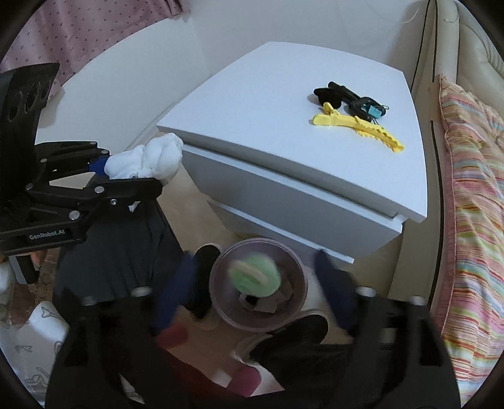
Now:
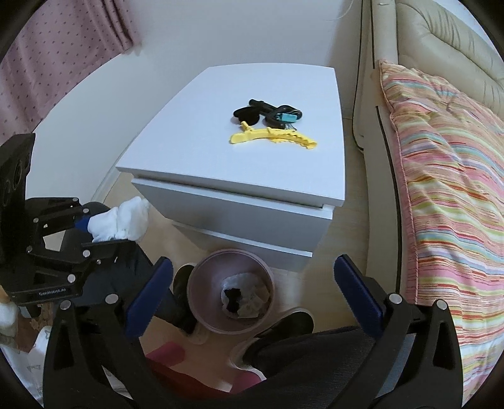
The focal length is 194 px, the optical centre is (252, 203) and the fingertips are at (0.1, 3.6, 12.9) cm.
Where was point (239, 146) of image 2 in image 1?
[320, 129]
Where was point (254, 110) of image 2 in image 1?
[337, 94]
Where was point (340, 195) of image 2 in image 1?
[422, 211]
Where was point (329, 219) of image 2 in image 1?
[396, 231]
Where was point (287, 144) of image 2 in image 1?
[373, 141]
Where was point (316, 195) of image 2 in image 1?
[395, 202]
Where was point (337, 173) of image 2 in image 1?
[419, 186]
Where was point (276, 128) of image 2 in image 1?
[363, 119]
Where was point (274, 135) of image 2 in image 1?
[363, 127]
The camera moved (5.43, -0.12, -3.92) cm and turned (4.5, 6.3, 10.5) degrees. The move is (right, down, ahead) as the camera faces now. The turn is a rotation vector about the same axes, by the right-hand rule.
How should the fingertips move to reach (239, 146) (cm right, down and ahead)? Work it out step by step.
Same point in image 1: (320, 129)
Lens distortion: too large to triangulate
Depth by eye ≈ 24.1 cm
Right of the camera ≈ -1.7 cm
Down from the camera ≈ -7.4 cm
From the fingertips = (right, down, depth) − fingertips = (-1.7, -7.4, 24.1) − (0.1, 3.6, 12.9) = (-1.8, -11.0, 11.2) cm
If I closed now, would that point be between the fingertips? no
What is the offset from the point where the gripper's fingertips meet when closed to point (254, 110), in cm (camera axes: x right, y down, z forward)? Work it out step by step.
Same point in image 1: (337, 94)
Lens distortion: too large to triangulate
Depth by eye ≈ 25.7 cm
Right of the camera ≈ 0.4 cm
Down from the camera ≈ -13.5 cm
From the fingertips = (right, down, depth) − fingertips = (0.4, -13.5, 25.7) − (0.1, 3.6, 12.9) = (0.3, -17.1, 12.8) cm
If I closed now, would that point be between the fingertips? no
